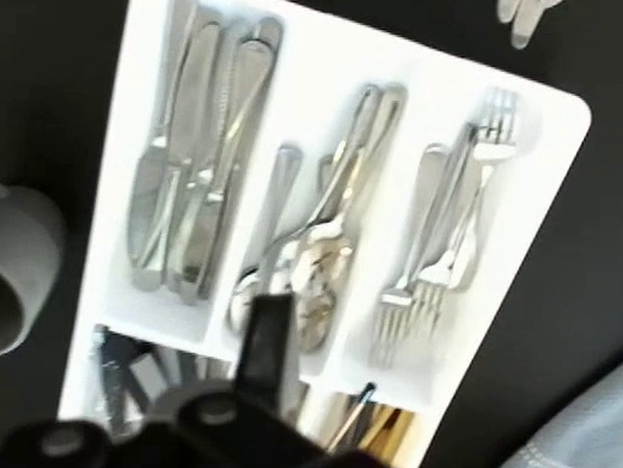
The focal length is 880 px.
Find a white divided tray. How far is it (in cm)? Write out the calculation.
Pixel: (496, 286)
Edge pixels: (97, 182), (497, 311)
Size in the image = √((497 - 97)² + (311 - 182)²) = 420 px
Physical size ≈ 29.1 cm
Distance from the camera = focal length × physical size / size in the image = 880 × 29.1 / 420 = 61.0 cm
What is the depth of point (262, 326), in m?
0.142
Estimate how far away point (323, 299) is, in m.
0.654
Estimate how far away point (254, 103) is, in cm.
58.0
